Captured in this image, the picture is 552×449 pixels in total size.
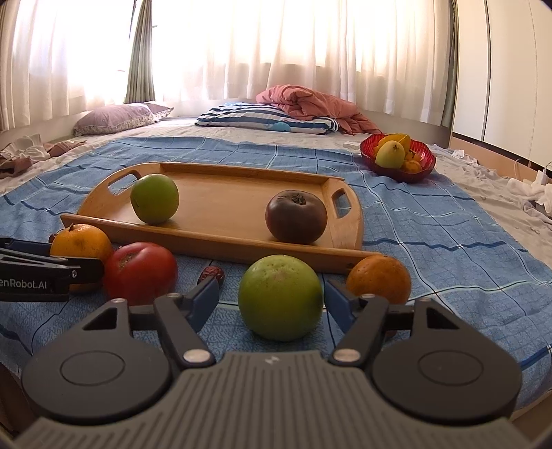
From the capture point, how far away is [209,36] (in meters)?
1.42

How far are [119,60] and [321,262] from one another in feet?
6.57

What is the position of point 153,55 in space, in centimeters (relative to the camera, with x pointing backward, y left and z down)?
(-146.9, 88.0, -121.0)

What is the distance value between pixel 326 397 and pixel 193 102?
1925mm

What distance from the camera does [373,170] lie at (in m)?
0.61

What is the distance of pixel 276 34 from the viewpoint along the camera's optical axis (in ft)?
4.58

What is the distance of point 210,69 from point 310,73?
0.69 metres

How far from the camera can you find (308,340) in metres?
0.16

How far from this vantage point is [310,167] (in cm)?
55.5

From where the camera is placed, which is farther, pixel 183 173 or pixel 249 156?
pixel 249 156

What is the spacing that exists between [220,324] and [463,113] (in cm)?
178.2

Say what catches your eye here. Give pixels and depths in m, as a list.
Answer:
- green apple (154,198): 0.260 m
- dark brown fruit (296,217): 0.248 m
- wooden tray (224,193): 0.381 m
- red tomato (140,271): 0.169 m

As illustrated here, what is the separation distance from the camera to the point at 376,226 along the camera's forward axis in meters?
0.32

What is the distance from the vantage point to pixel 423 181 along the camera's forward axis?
0.57 m

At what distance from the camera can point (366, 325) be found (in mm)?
70

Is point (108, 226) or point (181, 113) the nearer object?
point (108, 226)

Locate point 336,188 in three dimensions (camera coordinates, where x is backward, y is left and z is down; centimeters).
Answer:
(-38.6, -9.8, -4.9)
